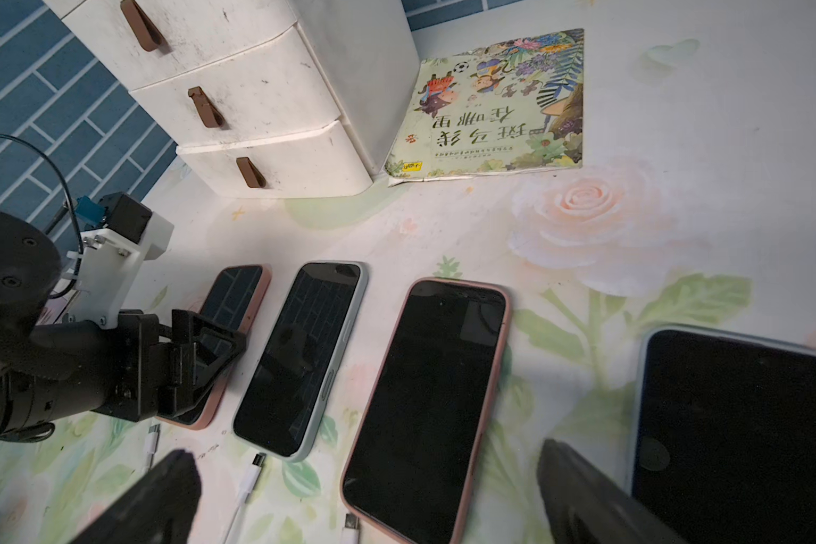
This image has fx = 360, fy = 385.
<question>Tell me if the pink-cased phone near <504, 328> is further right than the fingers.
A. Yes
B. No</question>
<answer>A.</answer>
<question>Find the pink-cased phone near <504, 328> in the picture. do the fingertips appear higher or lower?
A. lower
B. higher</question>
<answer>A.</answer>
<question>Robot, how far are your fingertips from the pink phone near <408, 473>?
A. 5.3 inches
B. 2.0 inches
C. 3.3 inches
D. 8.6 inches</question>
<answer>A.</answer>
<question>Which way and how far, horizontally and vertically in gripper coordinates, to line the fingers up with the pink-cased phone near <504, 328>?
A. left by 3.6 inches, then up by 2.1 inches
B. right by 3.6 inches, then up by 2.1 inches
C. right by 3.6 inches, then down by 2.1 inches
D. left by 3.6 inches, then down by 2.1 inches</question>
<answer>C.</answer>
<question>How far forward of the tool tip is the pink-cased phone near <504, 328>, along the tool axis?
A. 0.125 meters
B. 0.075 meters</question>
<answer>A.</answer>
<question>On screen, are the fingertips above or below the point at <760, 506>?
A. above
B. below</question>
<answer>A.</answer>
